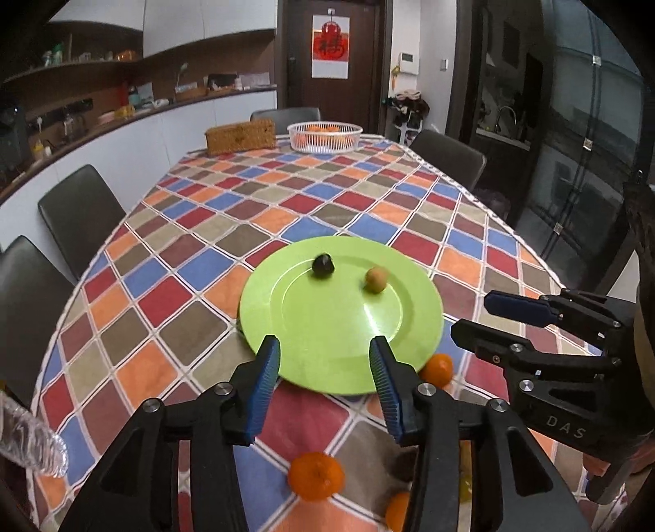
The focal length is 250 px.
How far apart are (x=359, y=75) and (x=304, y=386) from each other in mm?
2508

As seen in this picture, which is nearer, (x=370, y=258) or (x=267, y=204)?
(x=370, y=258)

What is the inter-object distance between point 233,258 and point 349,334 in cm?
19.9

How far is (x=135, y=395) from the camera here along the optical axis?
0.183 meters

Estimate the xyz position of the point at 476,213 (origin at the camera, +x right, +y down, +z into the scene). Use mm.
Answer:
(344, -147, 482)

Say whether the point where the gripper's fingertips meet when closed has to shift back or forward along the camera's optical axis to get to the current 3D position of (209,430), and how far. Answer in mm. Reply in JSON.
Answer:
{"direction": "back", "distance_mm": 71}

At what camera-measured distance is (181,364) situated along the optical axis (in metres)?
0.217

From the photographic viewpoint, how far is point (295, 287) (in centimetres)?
29.2

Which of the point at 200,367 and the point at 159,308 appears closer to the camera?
the point at 200,367

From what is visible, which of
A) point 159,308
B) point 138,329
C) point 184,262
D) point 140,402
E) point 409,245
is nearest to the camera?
point 140,402

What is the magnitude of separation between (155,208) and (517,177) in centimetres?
285.4

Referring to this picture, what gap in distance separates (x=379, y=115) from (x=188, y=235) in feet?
7.228

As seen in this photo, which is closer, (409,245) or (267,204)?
(409,245)

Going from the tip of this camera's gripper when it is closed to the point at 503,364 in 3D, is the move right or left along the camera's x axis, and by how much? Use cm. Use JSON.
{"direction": "right", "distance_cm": 8.7}

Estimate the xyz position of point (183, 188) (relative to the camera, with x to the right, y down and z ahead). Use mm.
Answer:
(-369, -236, 556)

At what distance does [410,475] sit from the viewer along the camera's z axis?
0.485ft

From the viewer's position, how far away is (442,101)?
4.733ft

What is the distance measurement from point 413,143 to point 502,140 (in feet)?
5.356

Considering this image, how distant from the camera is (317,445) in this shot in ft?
0.561

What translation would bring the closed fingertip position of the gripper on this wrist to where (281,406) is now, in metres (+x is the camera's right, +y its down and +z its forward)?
(-0.037, 0.076, 0.066)

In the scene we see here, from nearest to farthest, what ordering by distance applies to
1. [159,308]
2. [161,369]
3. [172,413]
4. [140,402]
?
[172,413]
[140,402]
[161,369]
[159,308]

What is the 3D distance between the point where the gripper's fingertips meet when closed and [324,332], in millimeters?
122

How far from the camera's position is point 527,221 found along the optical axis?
108.7 cm

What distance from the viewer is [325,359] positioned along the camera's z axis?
0.224 m

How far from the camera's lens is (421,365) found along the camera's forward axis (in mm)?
206

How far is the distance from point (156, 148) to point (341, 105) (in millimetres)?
1628

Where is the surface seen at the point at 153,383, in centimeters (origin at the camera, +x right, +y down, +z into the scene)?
(-17.5, 10.8, 19.7)
